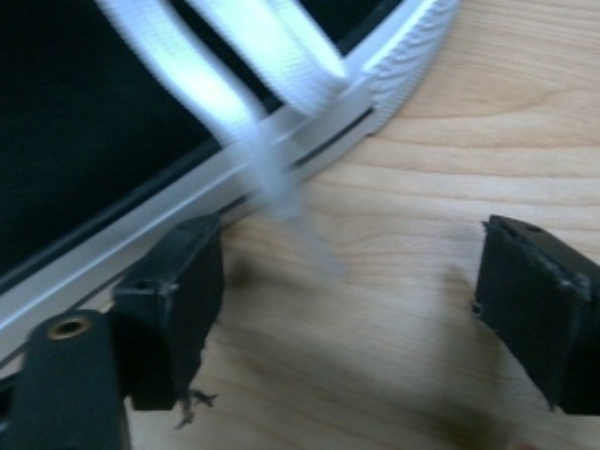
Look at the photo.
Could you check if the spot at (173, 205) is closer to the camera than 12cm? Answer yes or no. Yes
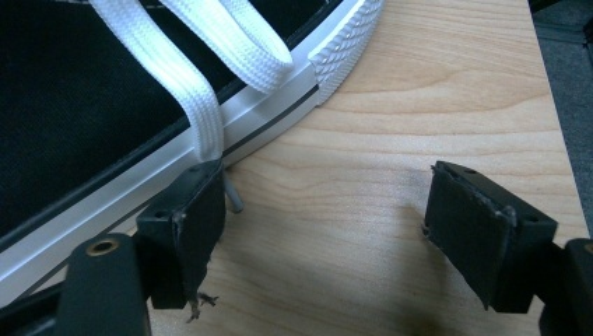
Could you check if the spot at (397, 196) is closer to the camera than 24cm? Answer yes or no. Yes
